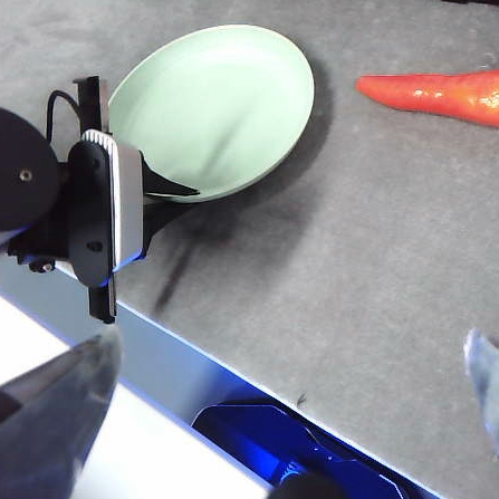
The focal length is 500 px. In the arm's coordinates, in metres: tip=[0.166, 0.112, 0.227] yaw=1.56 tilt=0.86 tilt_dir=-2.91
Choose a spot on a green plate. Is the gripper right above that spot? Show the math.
Green plate: pixel (217, 97)
Going straight down, the gripper lands at: (385, 431)
Gap right in the image ≈ -0.136 m
Gap up in the image ≈ 0.297 m
Image right, in the arm's axes = (cos(yaw), sin(yaw)) = (cos(1.56), sin(1.56)) = (0.011, 1.000)
Image up, in the arm's axes = (-sin(yaw), cos(yaw)) = (-1.000, 0.011)
Move = gap right × image right + gap up × image up = -0.136 × (0.011, 1.000) + 0.297 × (-1.000, 0.011) = (-0.298, -0.133) m
Target = tip + move = (0.166, 0.112) + (-0.298, -0.133) = (-0.132, -0.021) m
Length of the move = √((-0.298)² + (-0.133)²) = 0.326 m
Lined up (within 0.02 m)? 0.326 ≥ 0.02, so no
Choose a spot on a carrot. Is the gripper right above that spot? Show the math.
Carrot: pixel (451, 92)
Going straight down, the gripper lands at: (385, 431)
Gap right in the image ≈ 0.068 m
Gap up in the image ≈ 0.229 m
Image right, in the arm's axes = (cos(yaw), sin(yaw)) = (cos(1.56), sin(1.56)) = (0.011, 1.000)
Image up, in the arm's axes = (-sin(yaw), cos(yaw)) = (-1.000, 0.011)
Move = gap right × image right + gap up × image up = 0.068 × (0.011, 1.000) + 0.229 × (-1.000, 0.011) = (-0.228, 0.071) m
Target = tip + move = (0.166, 0.112) + (-0.228, 0.071) = (-0.062, 0.183) m
Length of the move = √((-0.228)² + 0.071²) = 0.239 m
Lined up (within 0.02 m)? 0.239 ≥ 0.02, so no
